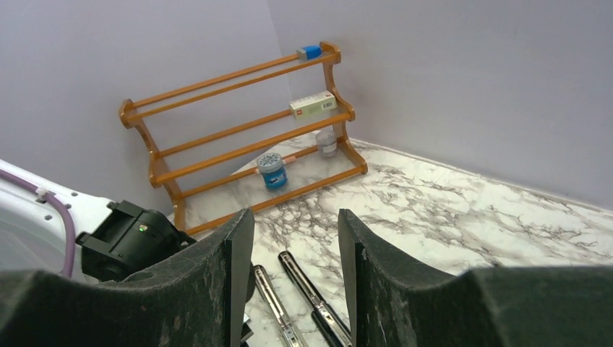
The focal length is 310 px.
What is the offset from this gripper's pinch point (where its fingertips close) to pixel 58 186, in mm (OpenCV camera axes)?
(-263, -7, 183)

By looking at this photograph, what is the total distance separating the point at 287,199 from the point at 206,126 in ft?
1.082

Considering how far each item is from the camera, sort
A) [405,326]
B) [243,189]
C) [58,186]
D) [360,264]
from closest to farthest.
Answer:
[405,326] → [360,264] → [58,186] → [243,189]

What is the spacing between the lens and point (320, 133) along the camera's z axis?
0.872 m

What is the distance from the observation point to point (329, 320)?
19.25 inches

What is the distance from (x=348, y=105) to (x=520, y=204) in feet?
1.410

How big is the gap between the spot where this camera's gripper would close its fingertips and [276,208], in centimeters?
63.2

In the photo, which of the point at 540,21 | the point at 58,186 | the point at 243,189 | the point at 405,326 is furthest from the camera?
the point at 243,189

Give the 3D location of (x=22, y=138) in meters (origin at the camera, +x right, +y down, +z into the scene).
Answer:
(-0.567, -0.073, 0.614)

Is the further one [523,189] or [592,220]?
[523,189]

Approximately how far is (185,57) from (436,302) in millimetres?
875

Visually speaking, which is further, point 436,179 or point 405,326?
point 436,179

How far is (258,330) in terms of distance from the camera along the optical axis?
0.528 meters

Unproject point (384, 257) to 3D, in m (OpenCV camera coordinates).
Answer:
(0.021, 0.023, 0.087)

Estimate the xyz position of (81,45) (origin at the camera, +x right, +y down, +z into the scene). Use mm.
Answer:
(-465, -267, 635)

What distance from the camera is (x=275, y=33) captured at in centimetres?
95.4

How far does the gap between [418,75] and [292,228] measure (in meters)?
0.446

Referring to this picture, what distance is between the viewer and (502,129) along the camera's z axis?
64.1 cm

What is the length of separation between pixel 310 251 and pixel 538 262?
1.325 feet

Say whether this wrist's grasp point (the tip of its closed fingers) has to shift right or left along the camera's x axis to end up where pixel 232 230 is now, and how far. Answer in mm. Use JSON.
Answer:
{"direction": "left", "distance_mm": 22}

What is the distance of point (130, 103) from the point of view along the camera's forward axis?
68.9cm

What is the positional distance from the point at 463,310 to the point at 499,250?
2.058 feet

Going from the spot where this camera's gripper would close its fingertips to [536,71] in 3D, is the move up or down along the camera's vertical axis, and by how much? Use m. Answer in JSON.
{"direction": "up", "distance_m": 0.201}

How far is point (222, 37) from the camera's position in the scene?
84.3 cm

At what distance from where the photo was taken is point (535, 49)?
52.7 centimetres

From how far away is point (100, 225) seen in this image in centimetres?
32.4
